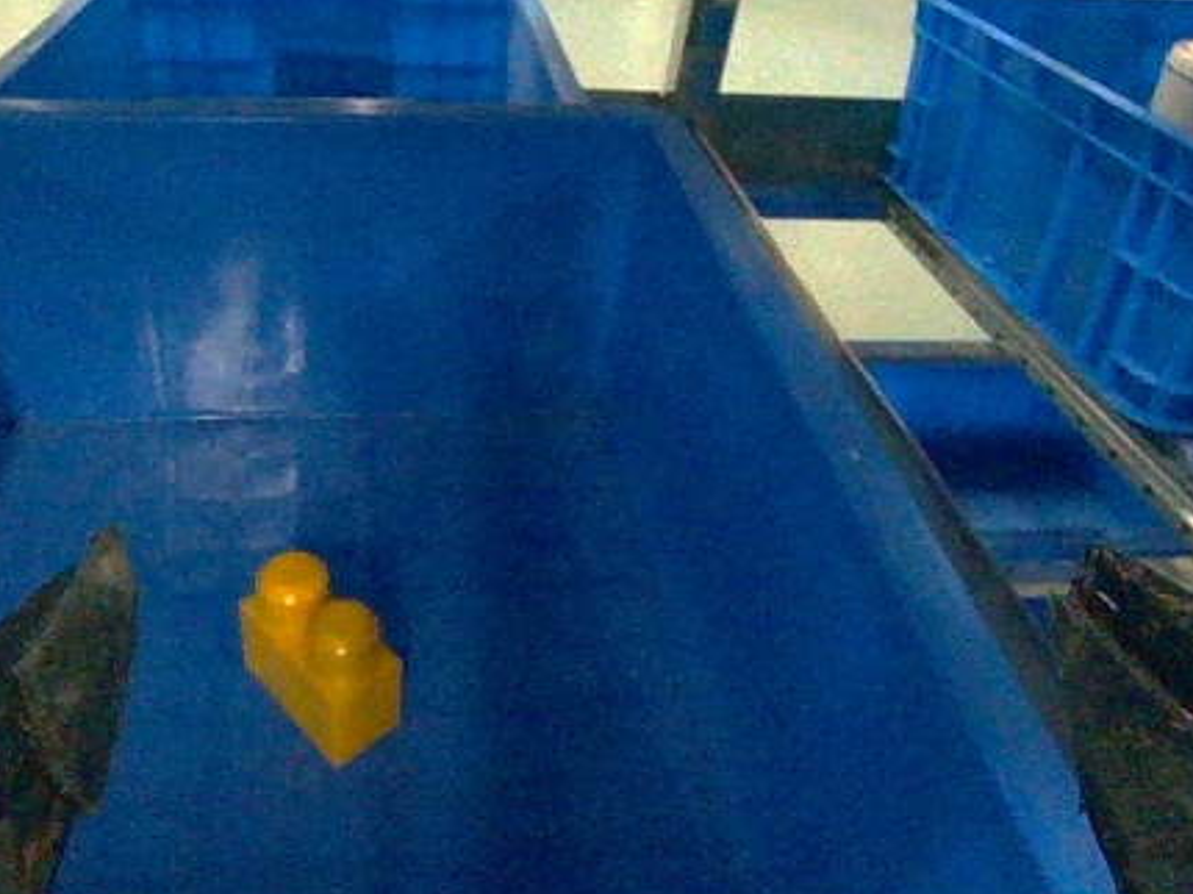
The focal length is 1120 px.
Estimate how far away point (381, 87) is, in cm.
94.0
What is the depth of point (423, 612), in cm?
48.4
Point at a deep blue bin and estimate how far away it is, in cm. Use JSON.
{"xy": [159, 29], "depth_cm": 91.2}
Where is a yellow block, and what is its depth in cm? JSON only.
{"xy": [317, 653], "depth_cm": 40.0}
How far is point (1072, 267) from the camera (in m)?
0.72
